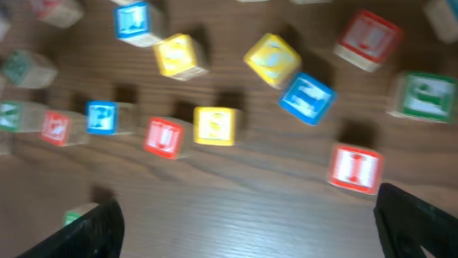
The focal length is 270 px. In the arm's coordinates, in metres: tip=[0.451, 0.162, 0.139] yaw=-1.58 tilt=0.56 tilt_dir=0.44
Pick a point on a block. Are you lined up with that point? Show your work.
Block: at (365, 46)
Where the gripper would land: (284, 168)
Error right in the image ≈ 0.061 m
Error up in the image ≈ 0.092 m
Image right, in the arm's axes = (cos(yaw), sin(yaw)) = (cos(-1.58), sin(-1.58)) = (-0.009, -1.000)
Image up, in the arm's axes = (-sin(yaw), cos(yaw)) = (1.000, -0.009)
Move = error right × image right + error up × image up = 0.061 × (-0.009, -1.000) + 0.092 × (1.000, -0.009) = (0.091, -0.062) m
New position = tip + move = (0.451, 0.162) + (0.091, -0.062) = (0.542, 0.100) m
Length of the move = √(0.091² + (-0.062)²) = 0.110 m
Lined up (within 0.02 m)? 0.110 ≥ 0.02, so no
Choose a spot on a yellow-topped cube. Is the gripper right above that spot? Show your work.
Yellow-topped cube: at (271, 58)
Where the gripper would land: (284, 168)
Error right in the image ≈ -0.006 m
Error up in the image ≈ 0.088 m
Image right, in the arm's axes = (cos(yaw), sin(yaw)) = (cos(-1.58), sin(-1.58)) = (-0.009, -1.000)
Image up, in the arm's axes = (-sin(yaw), cos(yaw)) = (1.000, -0.009)
Move = error right × image right + error up × image up = -0.006 × (-0.009, -1.000) + 0.088 × (1.000, -0.009) = (0.088, 0.005) m
New position = tip + move = (0.451, 0.162) + (0.088, 0.005) = (0.539, 0.167) m
Length of the move = √(0.088² + 0.005²) = 0.088 m
Lined up (within 0.02 m)? 0.088 ≥ 0.02, so no
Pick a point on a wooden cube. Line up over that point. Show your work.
Wooden cube: at (64, 122)
Where the gripper would land: (284, 168)
Error right in the image ≈ -0.209 m
Error up in the image ≈ 0.039 m
Image right, in the arm's axes = (cos(yaw), sin(yaw)) = (cos(-1.58), sin(-1.58)) = (-0.009, -1.000)
Image up, in the arm's axes = (-sin(yaw), cos(yaw)) = (1.000, -0.009)
Move = error right × image right + error up × image up = -0.209 × (-0.009, -1.000) + 0.039 × (1.000, -0.009) = (0.041, 0.209) m
New position = tip + move = (0.451, 0.162) + (0.041, 0.209) = (0.492, 0.371) m
Length of the move = √(0.041² + 0.209²) = 0.213 m
Already lined up (within 0.02 m)? 0.213 ≥ 0.02, so no
